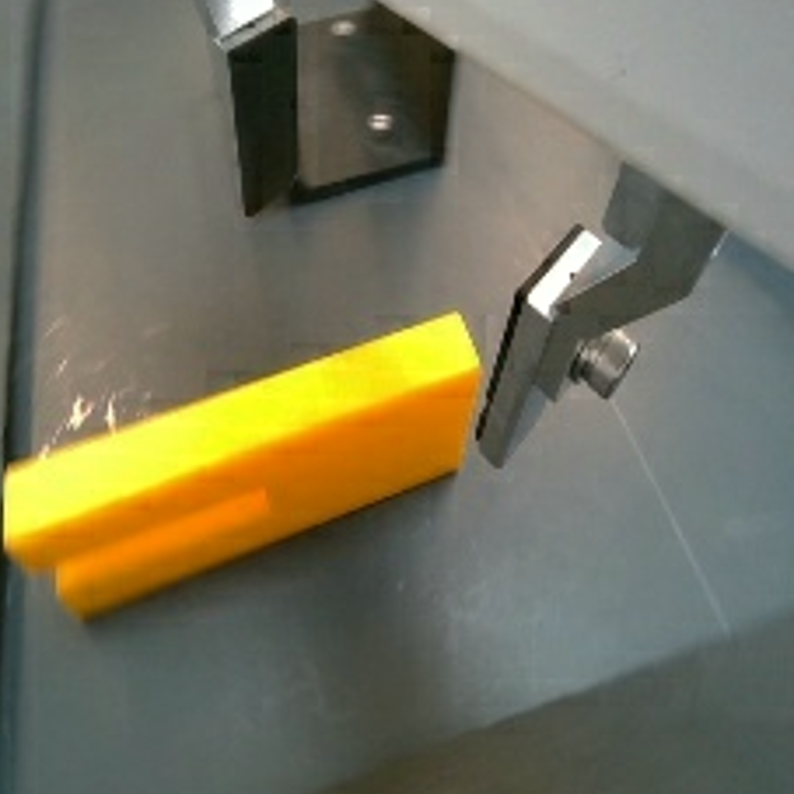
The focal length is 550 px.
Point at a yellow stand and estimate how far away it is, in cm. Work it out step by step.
Location: (124, 515)
Endpoints: (12, 554), (475, 394)
Apparent size = sqrt((475 - 12)^2 + (554 - 394)^2) = 490 px
Actual size ≈ 14.9 cm
Depth = focal length * actual size / apparent size = 550 * 14.9 / 490 = 16.7 cm
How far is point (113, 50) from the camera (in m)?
0.36
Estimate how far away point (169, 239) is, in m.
0.28
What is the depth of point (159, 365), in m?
0.25
